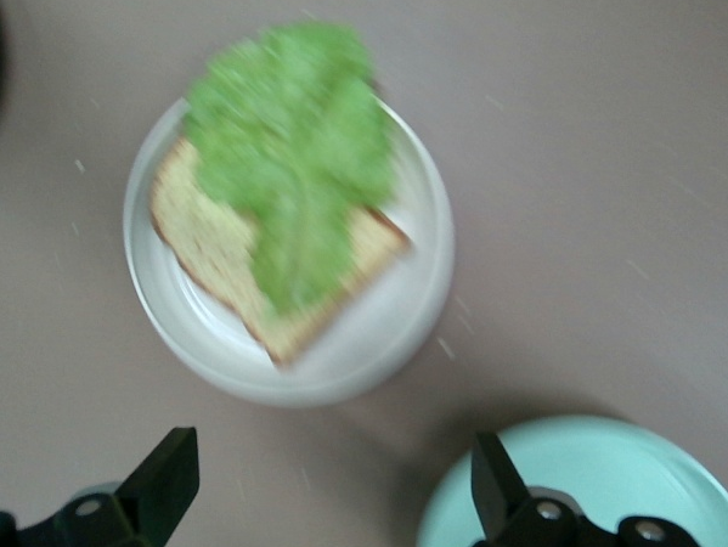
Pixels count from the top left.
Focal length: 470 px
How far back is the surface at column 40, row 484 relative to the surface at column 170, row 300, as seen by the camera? 4.7 centimetres
